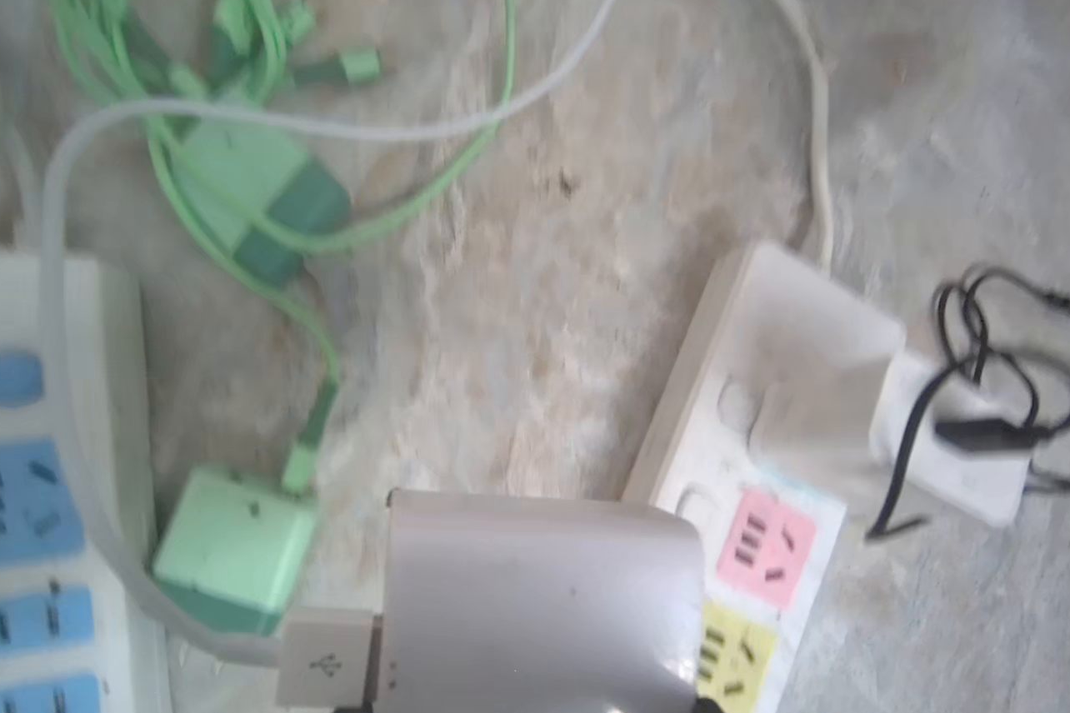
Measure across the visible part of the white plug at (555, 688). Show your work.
Actual span ≈ 4.6 cm
Edge pixels: (378, 676), (695, 698)
Span in pixels = √((695 − 378)² + (698 − 676)²) = 318 px
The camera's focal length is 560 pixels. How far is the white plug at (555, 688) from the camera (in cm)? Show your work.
Depth = focal length × actual span ÷ span in pixels = 560 × 4.6 ÷ 318 = 8.1 cm
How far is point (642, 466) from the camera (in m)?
0.219
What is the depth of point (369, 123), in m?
0.213
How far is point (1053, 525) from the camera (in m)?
0.274
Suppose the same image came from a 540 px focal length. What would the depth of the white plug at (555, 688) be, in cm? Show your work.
Depth = focal length × actual span ÷ span in pixels = 540 × 4.6 ÷ 318 = 7.8 cm
